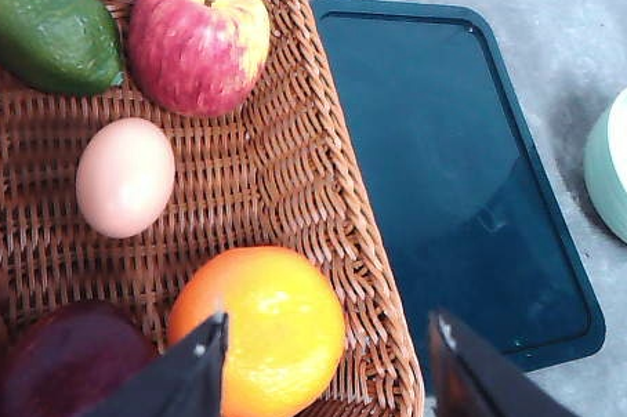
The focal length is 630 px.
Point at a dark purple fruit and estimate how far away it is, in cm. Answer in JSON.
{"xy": [83, 350], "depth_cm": 23.1}
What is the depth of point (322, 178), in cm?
32.6
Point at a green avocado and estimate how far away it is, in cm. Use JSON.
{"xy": [31, 15], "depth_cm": 28.7}
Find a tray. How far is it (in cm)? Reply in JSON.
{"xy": [478, 242], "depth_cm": 41.4}
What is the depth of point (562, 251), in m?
0.440
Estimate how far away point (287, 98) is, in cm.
35.0
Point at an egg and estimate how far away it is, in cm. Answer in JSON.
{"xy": [126, 163], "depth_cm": 28.8}
